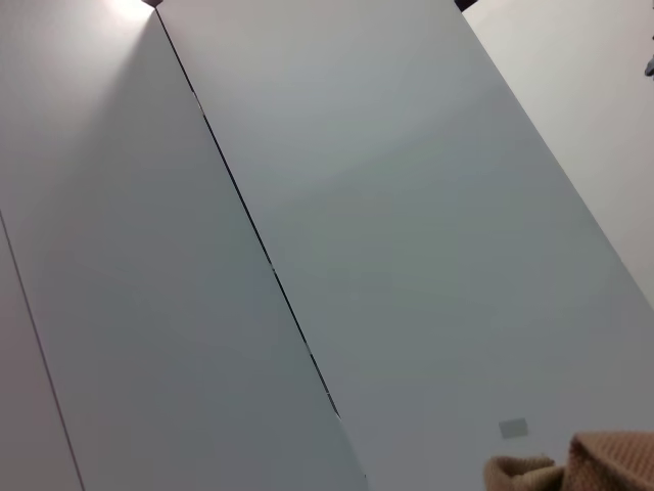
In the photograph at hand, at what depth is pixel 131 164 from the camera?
0.805 metres

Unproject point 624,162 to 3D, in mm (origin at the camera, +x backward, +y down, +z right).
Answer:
(-1549, -212, 750)

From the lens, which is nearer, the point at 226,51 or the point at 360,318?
the point at 360,318

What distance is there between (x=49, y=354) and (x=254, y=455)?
0.254m

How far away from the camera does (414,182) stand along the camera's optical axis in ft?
2.858

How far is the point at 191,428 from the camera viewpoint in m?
0.629

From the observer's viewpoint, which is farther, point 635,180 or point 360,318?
point 635,180

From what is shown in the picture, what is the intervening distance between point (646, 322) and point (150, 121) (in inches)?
27.57

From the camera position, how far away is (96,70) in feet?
2.823

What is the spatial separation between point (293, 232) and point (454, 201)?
0.802 ft

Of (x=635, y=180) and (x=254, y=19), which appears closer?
(x=254, y=19)

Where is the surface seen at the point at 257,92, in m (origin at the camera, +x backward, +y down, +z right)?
(-1.006, -0.251, -0.102)

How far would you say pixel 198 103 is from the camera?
105.8cm

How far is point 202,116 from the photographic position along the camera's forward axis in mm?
1043

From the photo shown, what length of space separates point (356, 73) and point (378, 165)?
150 millimetres

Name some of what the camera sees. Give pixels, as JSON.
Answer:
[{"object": "bag", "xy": [603, 459]}]

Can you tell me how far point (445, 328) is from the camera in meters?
0.822

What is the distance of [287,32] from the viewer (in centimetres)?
99.7
